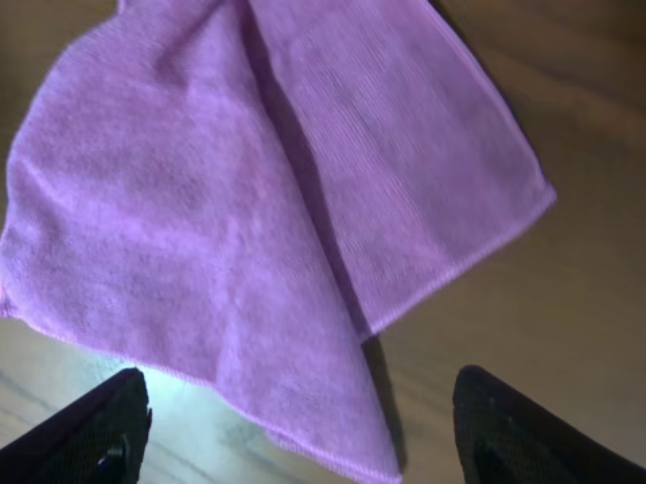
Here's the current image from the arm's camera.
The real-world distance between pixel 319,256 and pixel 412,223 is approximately 53 millimeters.
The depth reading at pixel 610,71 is 224 millimeters.
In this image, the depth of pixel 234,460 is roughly 257 millimeters.
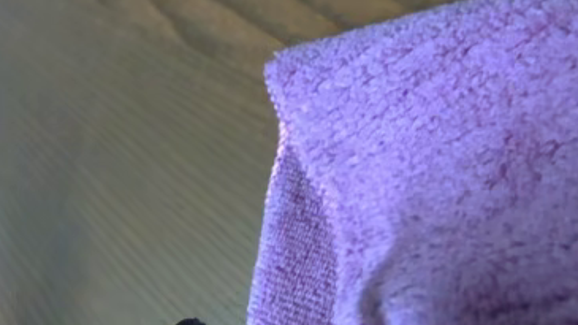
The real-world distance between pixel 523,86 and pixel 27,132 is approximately 254 millimeters.
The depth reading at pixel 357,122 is 135 millimeters.
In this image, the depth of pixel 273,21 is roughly 178 millimeters.
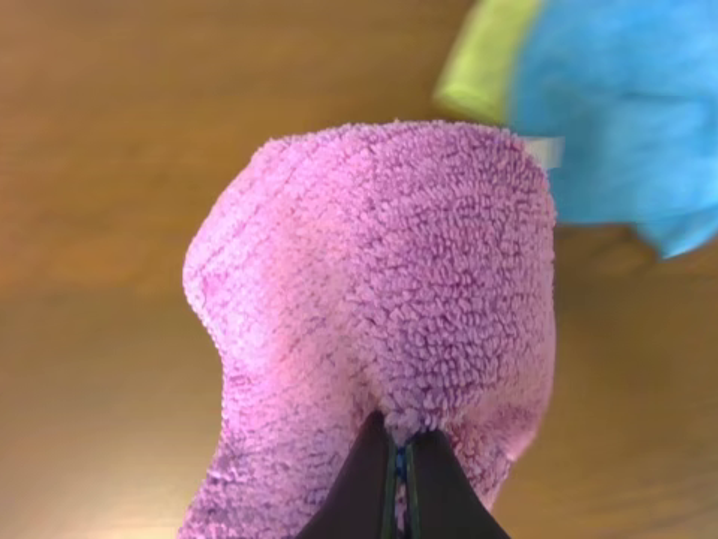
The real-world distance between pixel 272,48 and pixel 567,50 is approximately 204 millimeters.
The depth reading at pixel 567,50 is 310 millimeters.
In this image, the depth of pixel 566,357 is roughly 303 millimeters.
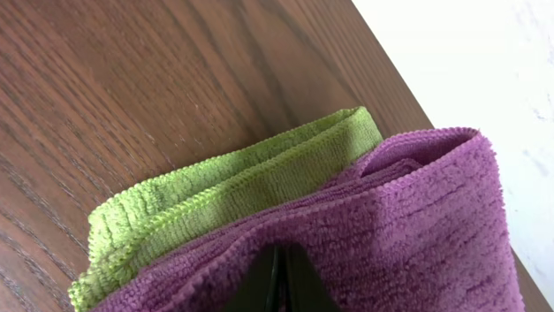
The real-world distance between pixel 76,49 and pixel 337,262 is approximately 153 millimeters.
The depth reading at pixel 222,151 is 167 millimeters.
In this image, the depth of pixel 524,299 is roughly 298 millimeters.
